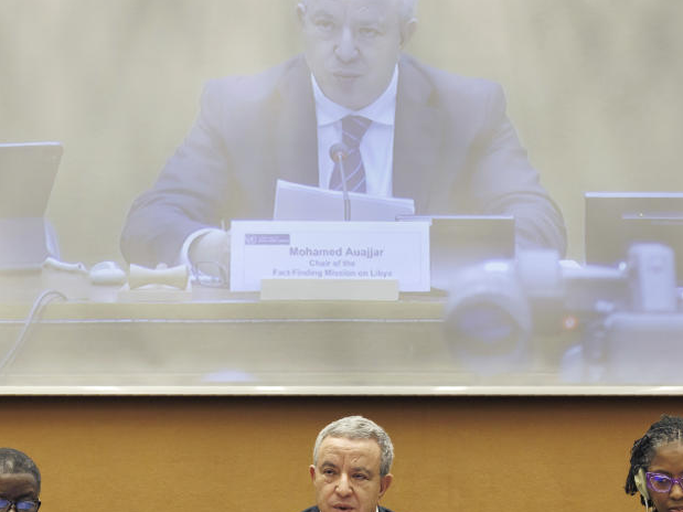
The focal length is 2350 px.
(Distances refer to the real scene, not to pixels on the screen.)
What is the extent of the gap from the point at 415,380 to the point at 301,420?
1.50ft

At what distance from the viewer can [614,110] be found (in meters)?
8.79

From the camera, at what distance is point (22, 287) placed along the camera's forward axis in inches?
339

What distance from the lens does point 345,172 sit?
28.6 ft

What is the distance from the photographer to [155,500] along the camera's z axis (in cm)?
857

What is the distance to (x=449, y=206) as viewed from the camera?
8679 mm

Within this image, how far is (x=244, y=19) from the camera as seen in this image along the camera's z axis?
8.89 metres

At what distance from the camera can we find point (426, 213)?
8.66 meters

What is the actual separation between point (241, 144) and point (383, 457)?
8.17ft

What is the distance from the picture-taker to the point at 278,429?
28.3 ft

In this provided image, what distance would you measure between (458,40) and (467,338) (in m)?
1.16

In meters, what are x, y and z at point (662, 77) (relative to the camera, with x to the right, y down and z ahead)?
(1.21, -0.67, 8.81)

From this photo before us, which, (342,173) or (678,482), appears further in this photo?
(342,173)

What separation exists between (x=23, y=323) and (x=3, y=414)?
1.15 feet

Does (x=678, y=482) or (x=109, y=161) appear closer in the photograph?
(x=678, y=482)

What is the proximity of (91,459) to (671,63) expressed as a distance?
2.62 metres

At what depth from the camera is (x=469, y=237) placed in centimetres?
862

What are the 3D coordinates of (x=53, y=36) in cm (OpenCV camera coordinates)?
(-108, -82, 883)

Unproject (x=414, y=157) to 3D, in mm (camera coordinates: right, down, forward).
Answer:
(271, -368, 8752)

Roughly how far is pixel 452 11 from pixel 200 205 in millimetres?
1215

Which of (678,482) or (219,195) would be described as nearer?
(678,482)
